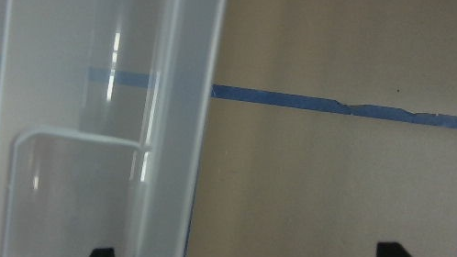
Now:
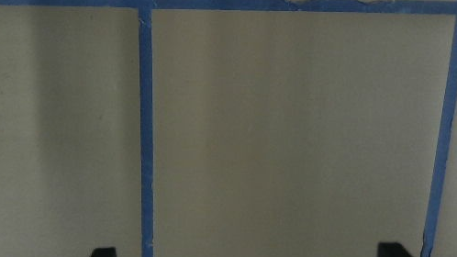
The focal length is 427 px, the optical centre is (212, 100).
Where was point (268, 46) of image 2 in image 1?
[317, 144]
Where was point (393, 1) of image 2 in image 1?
[436, 115]
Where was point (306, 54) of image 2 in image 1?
[352, 156]
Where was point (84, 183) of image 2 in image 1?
out of view
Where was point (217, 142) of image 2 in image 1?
[254, 234]
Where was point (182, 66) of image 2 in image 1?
[231, 156]
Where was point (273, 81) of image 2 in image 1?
[317, 178]
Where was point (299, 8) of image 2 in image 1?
[351, 112]
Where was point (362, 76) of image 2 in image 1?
[401, 181]
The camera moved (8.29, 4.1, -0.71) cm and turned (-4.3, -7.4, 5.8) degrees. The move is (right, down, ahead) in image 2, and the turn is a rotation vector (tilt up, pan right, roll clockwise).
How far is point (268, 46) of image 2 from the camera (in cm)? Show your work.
Same point in image 1: (317, 144)
Lens distortion: small
With the camera's turn undone = (317, 144) rotated by (4.3, 7.4, -5.8) degrees = (380, 99)
Shift in x = 380 - 268 = 112 px
Pixels from centre = 380 - 212 = 168 px
Depth = (focal length × move right - pixels from centre × move ahead) / shift = (427 × 8.29 - 168 × (-0.71)) / 112 = (3539.83 - (-119.28)) / 112 = 3659.11 / 112 = 32.7 cm
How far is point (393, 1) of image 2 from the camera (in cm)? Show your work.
Same point in image 1: (436, 115)
Lens distortion: small
With the camera's turn undone = (436, 115) rotated by (4.3, 7.4, -5.8) degrees = (511, 55)
Shift in x = 511 - 393 = 118 px
Pixels from centre = 511 - 212 = 299 px
Depth = (focal length × move right - pixels from centre × move ahead) / shift = (427 × 8.29 - 299 × (-0.71)) / 118 = (3539.83 - (-212.29)) / 118 = 3752.12 / 118 = 31.8 cm
